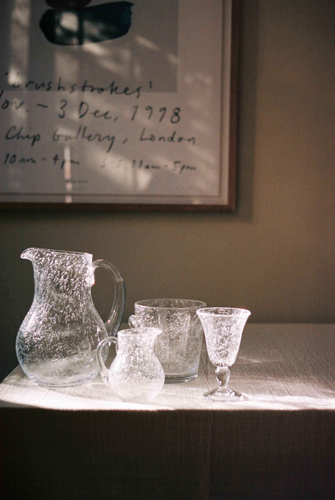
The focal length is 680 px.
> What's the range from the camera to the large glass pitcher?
1079 mm
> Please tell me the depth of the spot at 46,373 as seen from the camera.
1052 mm
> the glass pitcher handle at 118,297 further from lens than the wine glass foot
yes
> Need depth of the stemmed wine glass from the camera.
1027 mm
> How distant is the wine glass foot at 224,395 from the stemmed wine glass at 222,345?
75 mm
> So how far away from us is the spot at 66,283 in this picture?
1095 mm
